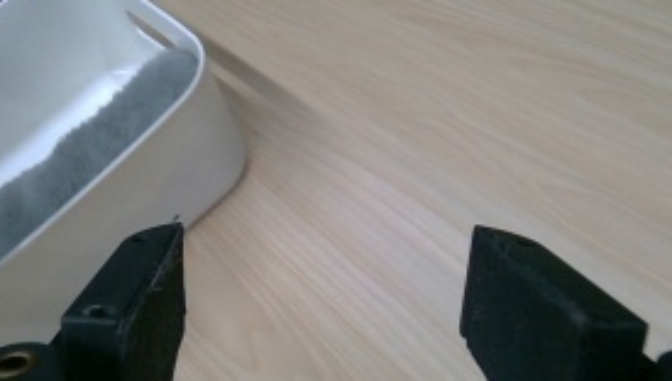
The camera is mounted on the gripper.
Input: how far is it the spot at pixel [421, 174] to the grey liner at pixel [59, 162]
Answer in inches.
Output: About 8.4 in
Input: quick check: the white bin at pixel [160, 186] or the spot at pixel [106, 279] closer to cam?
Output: The spot at pixel [106, 279]
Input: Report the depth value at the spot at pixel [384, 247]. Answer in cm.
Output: About 30.7 cm
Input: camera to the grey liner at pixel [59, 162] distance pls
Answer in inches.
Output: About 11.6 in
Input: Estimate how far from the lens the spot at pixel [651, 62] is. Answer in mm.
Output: About 344 mm
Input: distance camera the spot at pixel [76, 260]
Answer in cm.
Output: About 26.6 cm
